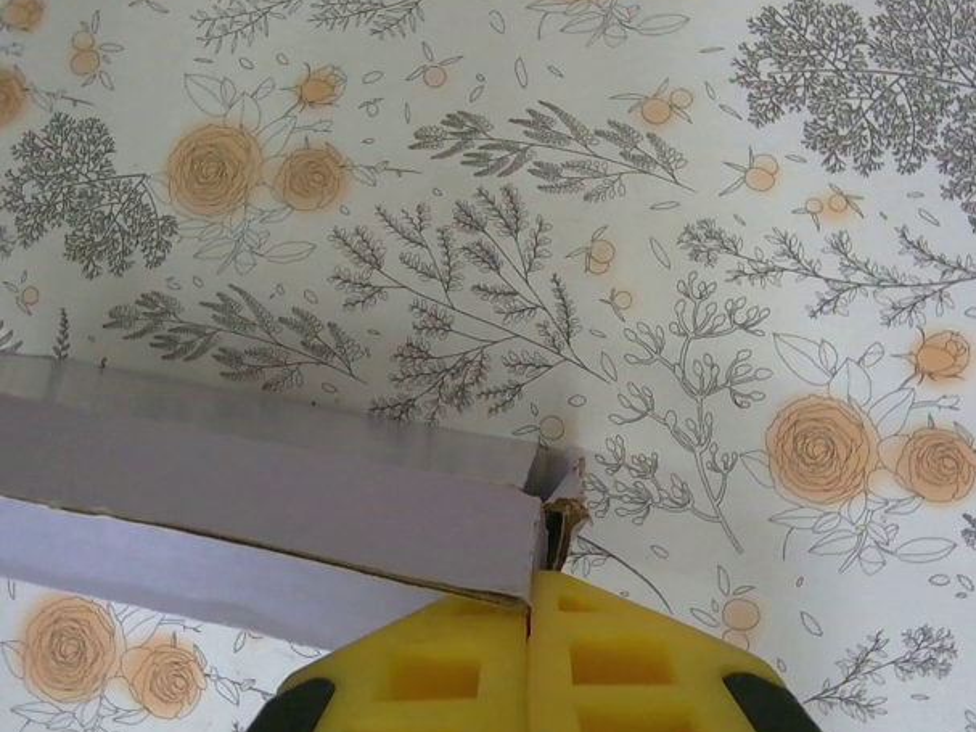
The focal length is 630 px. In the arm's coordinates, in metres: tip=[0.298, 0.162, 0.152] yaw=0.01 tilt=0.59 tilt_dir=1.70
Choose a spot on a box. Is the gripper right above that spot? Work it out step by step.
Box: at (266, 514)
Going straight down, the gripper lands at: (553, 522)
Offset right in the image ≈ -0.038 m
Offset up in the image ≈ 0.014 m
Image right, in the arm's axes = (cos(yaw), sin(yaw)) = (cos(0.01), sin(0.01)) = (1.000, 0.010)
Image up, in the arm's axes = (-sin(yaw), cos(yaw)) = (-0.010, 1.000)
Move = offset right × image right + offset up × image up = -0.038 × (1.000, 0.010) + 0.014 × (-0.010, 1.000) = (-0.038, 0.014) m
New position = tip + move = (0.298, 0.162) + (-0.038, 0.014) = (0.260, 0.176) m
Distance to move = √((-0.038)² + 0.014²) = 0.040 m
Lined up (within 0.02 m)? 0.040 ≥ 0.02, so no
